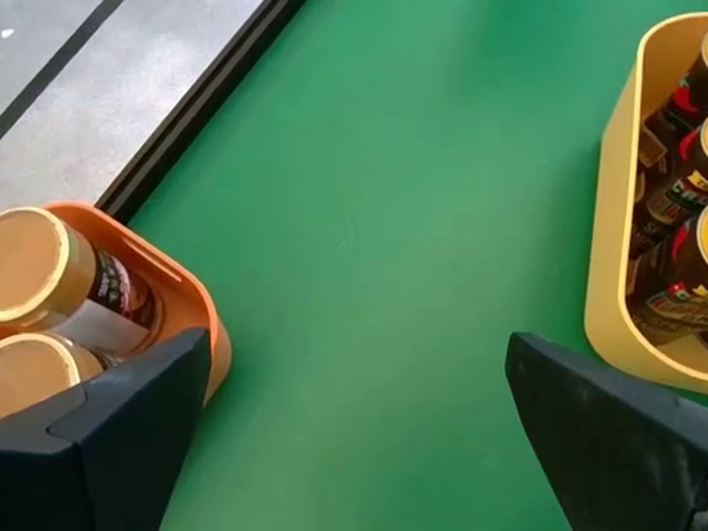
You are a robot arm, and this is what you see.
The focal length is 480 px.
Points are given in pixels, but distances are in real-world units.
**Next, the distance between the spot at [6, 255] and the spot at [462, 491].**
27.3 cm

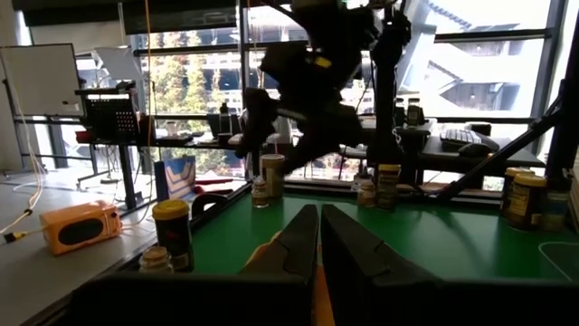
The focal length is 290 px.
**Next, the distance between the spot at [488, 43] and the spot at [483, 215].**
303.1 cm

